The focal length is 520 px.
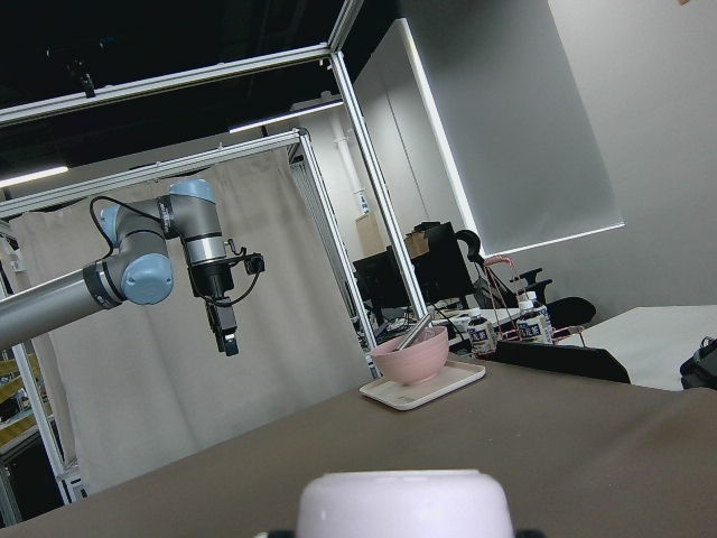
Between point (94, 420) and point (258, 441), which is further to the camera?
point (94, 420)

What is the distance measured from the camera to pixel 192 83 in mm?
1362

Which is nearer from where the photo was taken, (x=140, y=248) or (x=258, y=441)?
(x=140, y=248)

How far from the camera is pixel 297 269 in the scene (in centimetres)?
202.4

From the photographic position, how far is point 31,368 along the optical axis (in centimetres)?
186.3

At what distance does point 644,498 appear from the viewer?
0.507 meters

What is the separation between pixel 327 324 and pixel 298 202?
0.496 m

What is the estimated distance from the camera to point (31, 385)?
70.82 inches

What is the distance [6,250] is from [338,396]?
1.320 meters

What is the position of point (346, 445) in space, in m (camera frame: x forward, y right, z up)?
(0.961, -0.024, -0.330)

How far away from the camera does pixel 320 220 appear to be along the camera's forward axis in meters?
2.122

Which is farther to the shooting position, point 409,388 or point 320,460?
point 409,388

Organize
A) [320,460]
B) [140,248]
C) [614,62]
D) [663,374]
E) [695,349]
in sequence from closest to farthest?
[140,248]
[320,460]
[663,374]
[695,349]
[614,62]

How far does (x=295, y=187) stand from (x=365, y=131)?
0.654m

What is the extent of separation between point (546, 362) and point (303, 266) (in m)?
1.195

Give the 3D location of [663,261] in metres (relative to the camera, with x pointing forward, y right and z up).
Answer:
(2.974, 1.747, 0.032)

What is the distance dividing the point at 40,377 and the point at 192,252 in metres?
1.380

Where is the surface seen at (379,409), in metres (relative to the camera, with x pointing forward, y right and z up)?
(1.123, 0.042, -0.308)

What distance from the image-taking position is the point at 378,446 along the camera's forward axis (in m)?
0.898

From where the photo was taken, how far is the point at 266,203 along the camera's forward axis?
79.60 inches

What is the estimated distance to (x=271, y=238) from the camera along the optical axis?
2.012 metres

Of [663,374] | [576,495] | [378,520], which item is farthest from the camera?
[663,374]

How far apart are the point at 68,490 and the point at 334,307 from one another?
1113 millimetres
